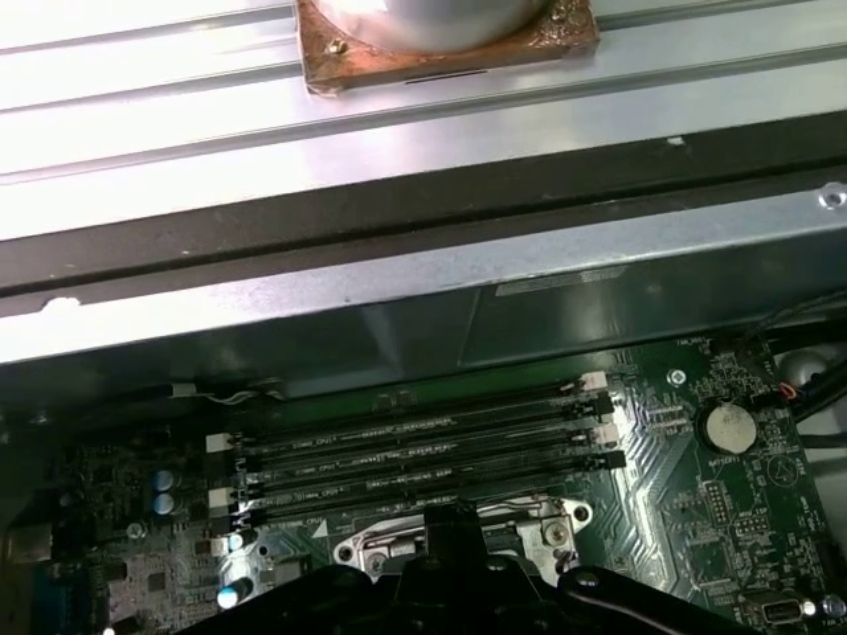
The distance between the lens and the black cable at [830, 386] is 0.226 m.
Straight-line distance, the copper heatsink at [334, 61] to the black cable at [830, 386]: 0.282 m.
